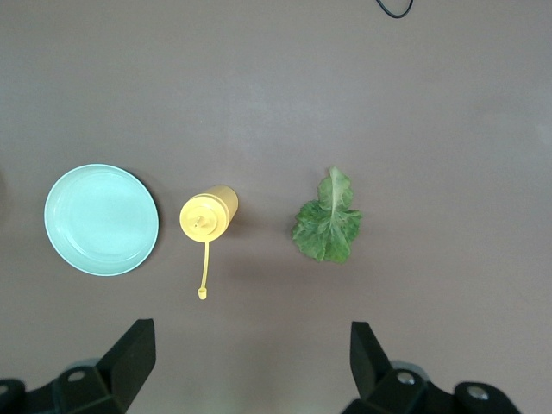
Counting items across the picture from one side, which side, right or left, should you count from for the lettuce leaf to be counted after the yellow squeeze bottle at column 208, row 213?
Answer: Left
Is the lettuce leaf in the direction the gripper goes when it moves right in the camera image?
Answer: Yes
